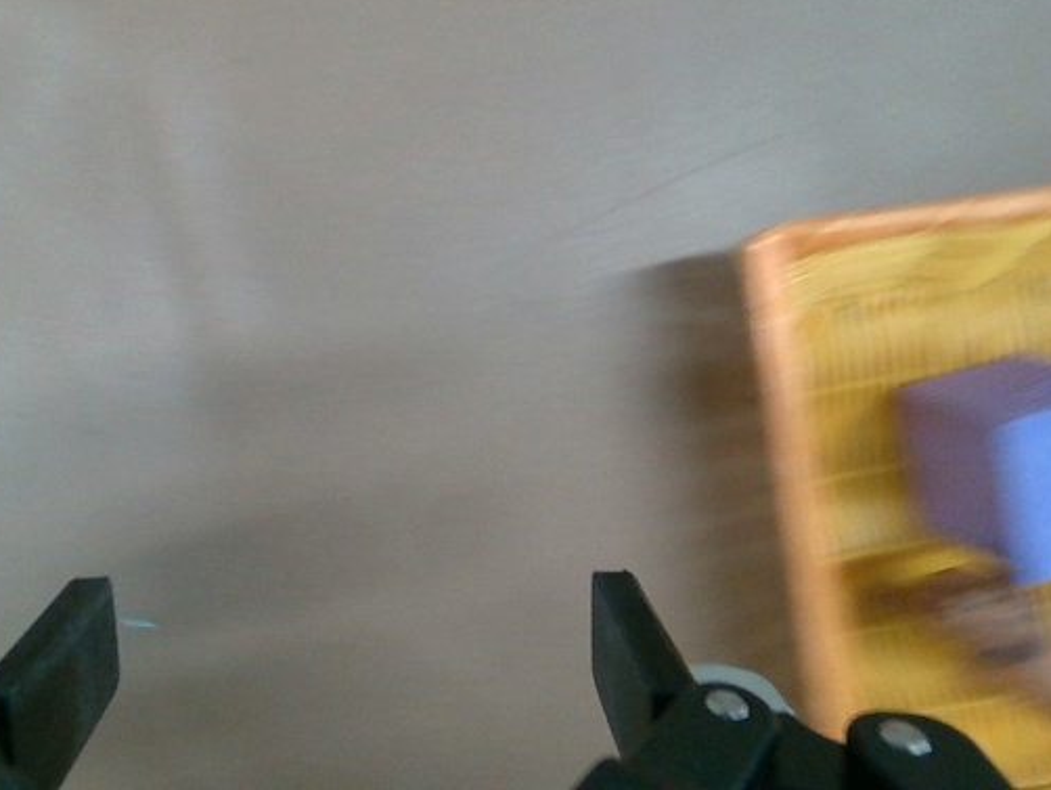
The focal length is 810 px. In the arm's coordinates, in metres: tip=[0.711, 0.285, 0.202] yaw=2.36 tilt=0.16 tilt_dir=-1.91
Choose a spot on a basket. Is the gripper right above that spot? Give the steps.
Basket: at (869, 302)
Going straight down, the gripper lands at: (414, 436)
Gap right in the picture ≈ 0.197 m
Gap up in the picture ≈ 0.057 m
Picture right, in the arm's axes = (cos(yaw), sin(yaw)) = (cos(2.36), sin(2.36)) = (-0.710, 0.704)
Picture up, in the arm's axes = (-sin(yaw), cos(yaw)) = (-0.704, -0.710)
Move = gap right × picture right + gap up × picture up = 0.197 × (-0.710, 0.704) + 0.057 × (-0.704, -0.710) = (-0.180, 0.098) m
Target = tip + move = (0.711, 0.285) + (-0.180, 0.098) = (0.531, 0.383) m
Length of the move = √((-0.180)² + 0.098²) = 0.205 m
Lined up (within 0.02 m)? 0.205 ≥ 0.02, so no
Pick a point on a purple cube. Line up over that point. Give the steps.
Purple cube: at (989, 428)
Going straight down, the gripper lands at: (414, 436)
Gap right in the picture ≈ 0.211 m
Gap up in the picture ≈ 0.011 m
Picture right, in the arm's axes = (cos(yaw), sin(yaw)) = (cos(2.36), sin(2.36)) = (-0.710, 0.704)
Picture up, in the arm's axes = (-sin(yaw), cos(yaw)) = (-0.704, -0.710)
Move = gap right × picture right + gap up × picture up = 0.211 × (-0.710, 0.704) + 0.011 × (-0.704, -0.710) = (-0.158, 0.141) m
Target = tip + move = (0.711, 0.285) + (-0.158, 0.141) = (0.553, 0.426) m
Length of the move = √((-0.158)² + 0.141²) = 0.212 m
Lined up before moving (within 0.02 m)? 0.212 ≥ 0.02, so no
